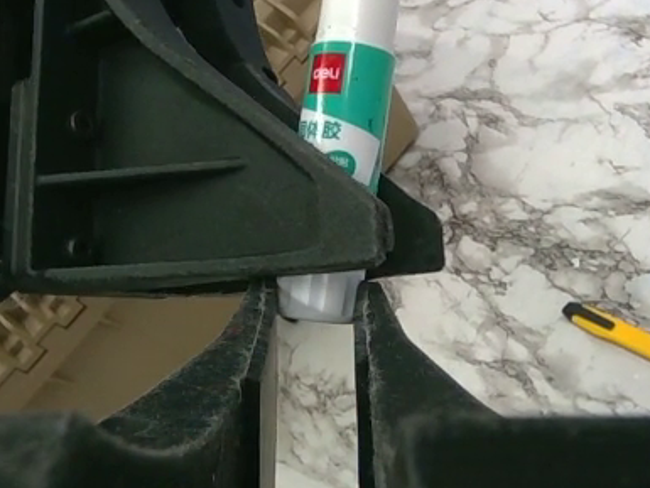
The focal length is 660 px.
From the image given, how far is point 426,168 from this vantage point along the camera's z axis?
615 mm

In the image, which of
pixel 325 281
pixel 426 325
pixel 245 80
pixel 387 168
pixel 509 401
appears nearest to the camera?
pixel 325 281

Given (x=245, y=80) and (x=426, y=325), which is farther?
(x=426, y=325)

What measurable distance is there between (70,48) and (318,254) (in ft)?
0.271

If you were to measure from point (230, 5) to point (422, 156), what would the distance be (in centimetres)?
44.6

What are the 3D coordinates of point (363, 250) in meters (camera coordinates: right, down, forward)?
(0.007, 0.001, 0.125)

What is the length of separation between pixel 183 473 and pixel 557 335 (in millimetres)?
440

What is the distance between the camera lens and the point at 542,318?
46.8 centimetres

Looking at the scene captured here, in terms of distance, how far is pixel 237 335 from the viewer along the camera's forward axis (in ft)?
0.369

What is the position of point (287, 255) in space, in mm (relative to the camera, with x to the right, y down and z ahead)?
(-7, 2, 132)

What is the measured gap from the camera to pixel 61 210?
154mm

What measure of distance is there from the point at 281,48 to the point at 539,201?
0.236 metres

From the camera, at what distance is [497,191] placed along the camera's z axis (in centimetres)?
55.4

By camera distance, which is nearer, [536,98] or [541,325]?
[541,325]

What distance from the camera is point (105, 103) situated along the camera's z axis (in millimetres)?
162

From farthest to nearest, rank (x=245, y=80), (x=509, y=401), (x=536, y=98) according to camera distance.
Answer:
(x=536, y=98) → (x=509, y=401) → (x=245, y=80)

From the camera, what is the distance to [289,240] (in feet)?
0.438

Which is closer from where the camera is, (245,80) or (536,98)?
(245,80)

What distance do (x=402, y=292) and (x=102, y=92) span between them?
41.2cm

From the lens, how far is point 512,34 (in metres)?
0.656

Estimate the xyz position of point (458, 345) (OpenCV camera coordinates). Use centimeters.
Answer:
(10.0, 7.5, 49.4)

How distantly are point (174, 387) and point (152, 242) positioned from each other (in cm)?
6.6

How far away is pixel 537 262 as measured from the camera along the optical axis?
0.495 m
